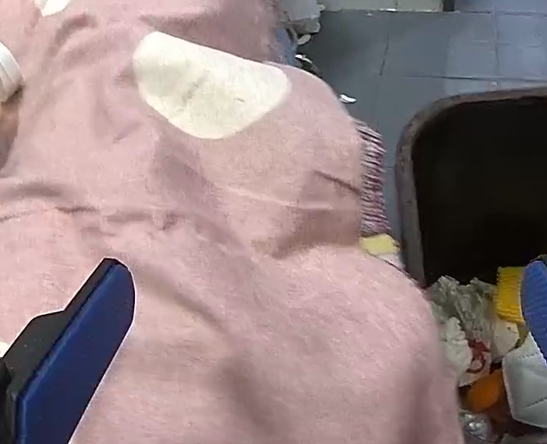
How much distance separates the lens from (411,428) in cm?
14.1

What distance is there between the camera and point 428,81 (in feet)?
3.77

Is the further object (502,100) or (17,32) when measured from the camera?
(502,100)

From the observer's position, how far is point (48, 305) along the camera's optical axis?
152mm

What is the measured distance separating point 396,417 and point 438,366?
0.03m

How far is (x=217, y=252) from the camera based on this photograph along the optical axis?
0.16 metres

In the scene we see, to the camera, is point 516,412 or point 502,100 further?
point 516,412

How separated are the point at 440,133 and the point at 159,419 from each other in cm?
35.2

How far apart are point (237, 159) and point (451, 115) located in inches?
10.64

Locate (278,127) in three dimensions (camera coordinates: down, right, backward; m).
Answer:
(-0.037, 0.002, -0.194)

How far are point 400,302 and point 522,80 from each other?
1.12m

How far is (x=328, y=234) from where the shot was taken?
0.625 ft

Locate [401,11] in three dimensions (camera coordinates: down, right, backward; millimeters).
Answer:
(-607, 369, -1334)

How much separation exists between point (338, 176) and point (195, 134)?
5.8cm

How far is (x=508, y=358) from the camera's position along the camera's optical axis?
448mm

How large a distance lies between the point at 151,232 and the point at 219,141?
51 mm

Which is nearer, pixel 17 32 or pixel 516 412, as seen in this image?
pixel 17 32

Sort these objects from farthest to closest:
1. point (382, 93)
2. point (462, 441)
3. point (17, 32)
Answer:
point (382, 93) → point (17, 32) → point (462, 441)

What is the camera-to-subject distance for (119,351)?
0.462 ft

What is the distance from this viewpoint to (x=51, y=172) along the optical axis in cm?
18.8

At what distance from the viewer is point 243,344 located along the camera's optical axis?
142 mm

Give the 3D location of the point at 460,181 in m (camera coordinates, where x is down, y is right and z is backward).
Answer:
(-0.036, 0.181, -0.464)

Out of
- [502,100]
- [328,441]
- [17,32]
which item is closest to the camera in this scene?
[328,441]
